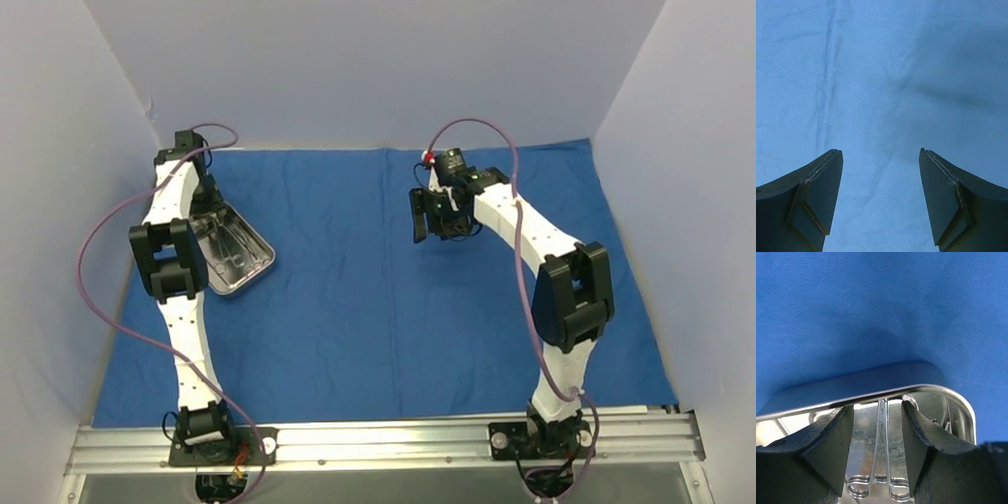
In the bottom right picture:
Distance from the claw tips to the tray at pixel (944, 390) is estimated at 5.6 cm.
